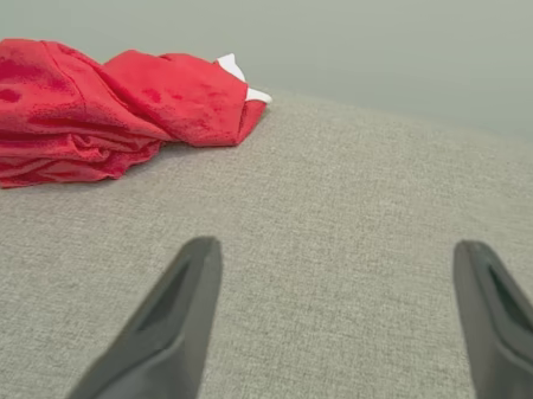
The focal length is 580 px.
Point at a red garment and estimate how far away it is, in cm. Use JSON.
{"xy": [30, 116], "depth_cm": 29.2}
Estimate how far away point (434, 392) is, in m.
0.236
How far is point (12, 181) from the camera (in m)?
0.319
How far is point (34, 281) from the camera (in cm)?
25.9
